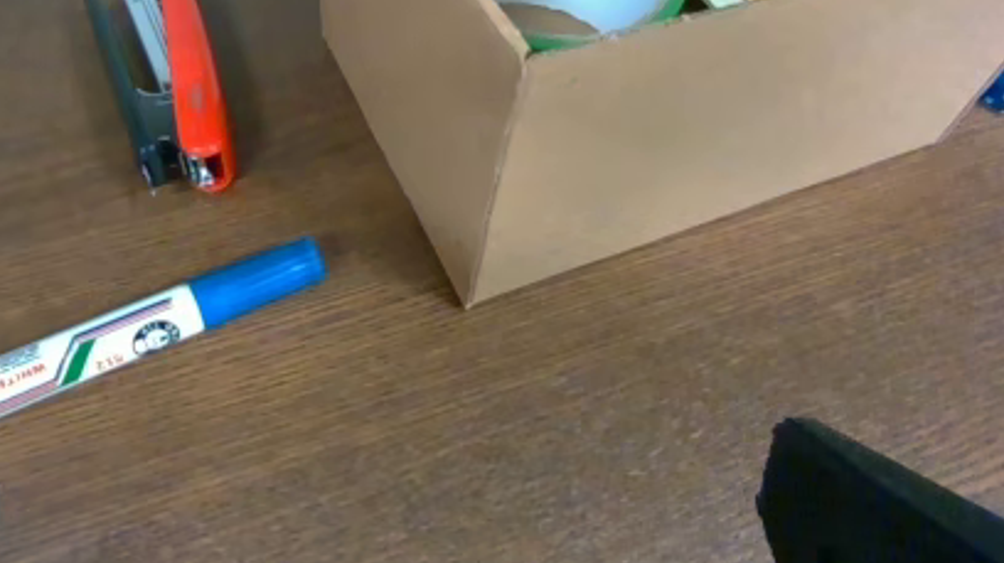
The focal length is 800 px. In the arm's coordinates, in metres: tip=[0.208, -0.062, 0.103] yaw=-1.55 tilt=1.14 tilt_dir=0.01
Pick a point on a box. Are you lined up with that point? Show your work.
Box: at (705, 57)
Spot straight below the gripper: below the image
Error right in the image ~ 0.074 m
Error up in the image ~ 0.103 m
Image right, in the arm's axes = (cos(yaw), sin(yaw)) = (cos(-1.55), sin(-1.55)) = (0.021, -1.000)
Image up, in the arm's axes = (-sin(yaw), cos(yaw)) = (1.000, 0.021)
Move = error right * image right + error up * image up = 0.074 * (0.021, -1.000) + 0.103 * (1.000, 0.021) = (0.105, -0.072) m
New position = tip + move = (0.208, -0.062) + (0.105, -0.072) = (0.313, -0.134) m
Length of the move = sqrt(0.105**2 + (-0.072)**2) = 0.127 m
Lined up (within 0.02 m)? 0.127 >= 0.02, so no
